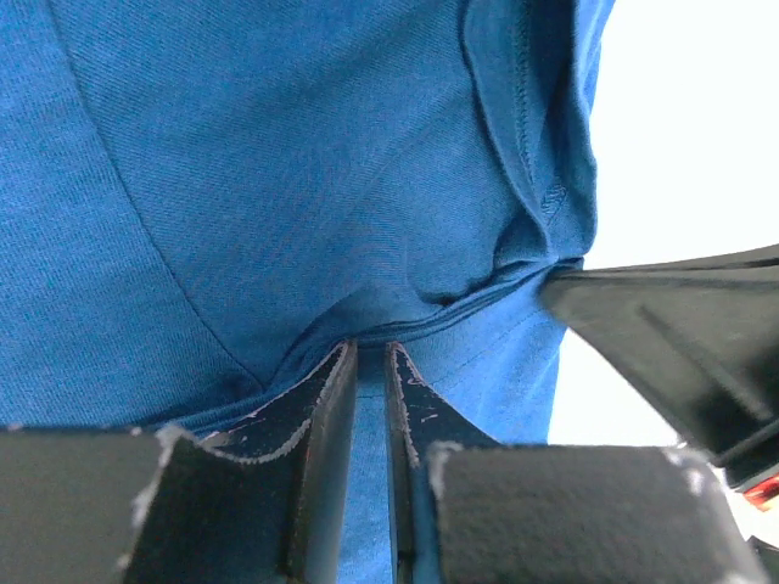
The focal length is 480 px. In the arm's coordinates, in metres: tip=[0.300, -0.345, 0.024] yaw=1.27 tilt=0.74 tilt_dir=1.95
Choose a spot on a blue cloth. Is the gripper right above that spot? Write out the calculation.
Blue cloth: pixel (304, 183)
Going straight down, the gripper lands at: (368, 351)
Offset right in the picture ≈ -0.018 m
Offset up in the picture ≈ 0.054 m
Picture right, in the arm's axes = (cos(yaw), sin(yaw)) = (cos(1.27), sin(1.27)) = (0.296, 0.955)
Picture up, in the arm's axes = (-sin(yaw), cos(yaw)) = (-0.955, 0.296)
Move = offset right · picture right + offset up · picture up = -0.018 · (0.296, 0.955) + 0.054 · (-0.955, 0.296) = (-0.057, -0.001) m
Goal = tip + move = (0.300, -0.345) + (-0.057, -0.001) = (0.243, -0.346) m
Length of the move = √((-0.057)² + (-0.001)²) = 0.057 m
Lined up (within 0.02 m)? 0.057 ≥ 0.02, so no
